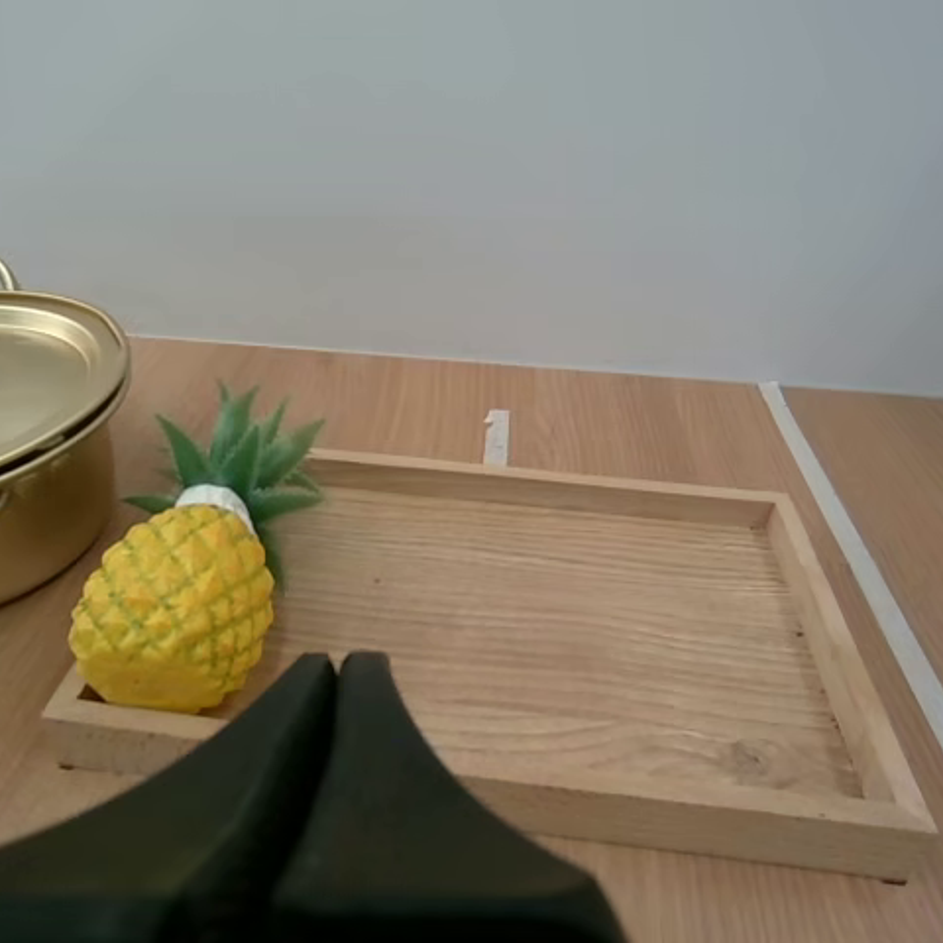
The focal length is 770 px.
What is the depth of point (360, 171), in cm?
42.9
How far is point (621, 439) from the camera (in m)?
0.414
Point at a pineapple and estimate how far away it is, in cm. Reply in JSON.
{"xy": [175, 610], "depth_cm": 21.9}
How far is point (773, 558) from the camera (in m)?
0.324
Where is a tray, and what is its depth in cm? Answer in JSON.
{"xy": [625, 657], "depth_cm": 27.9}
